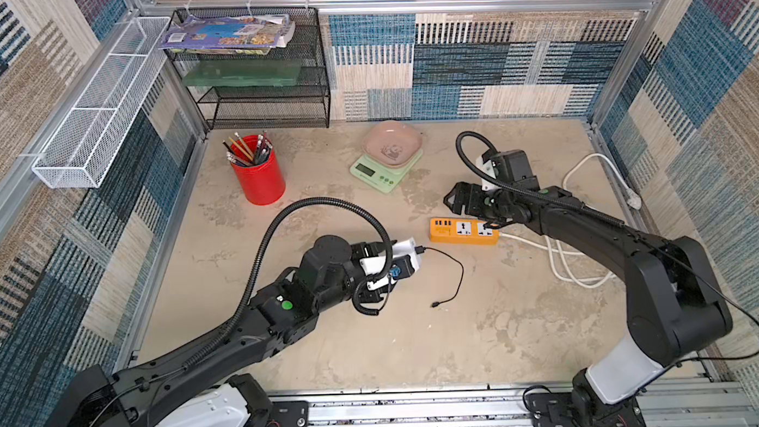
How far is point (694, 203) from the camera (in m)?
0.894
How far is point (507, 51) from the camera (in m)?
1.102
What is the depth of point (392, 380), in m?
0.798
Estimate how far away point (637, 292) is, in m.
0.480
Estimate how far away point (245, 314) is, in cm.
55.1
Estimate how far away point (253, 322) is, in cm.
55.1
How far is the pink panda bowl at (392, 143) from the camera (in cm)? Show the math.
Real span ≈ 15.7 cm
Edge pixels: (363, 143), (421, 143)
Span in pixels = 421 − 363 = 58 px
Focal length ≈ 410 px
Distance from the camera = focal length × real span / span in pixels = 410 × 15.7 / 58 = 111.0 cm
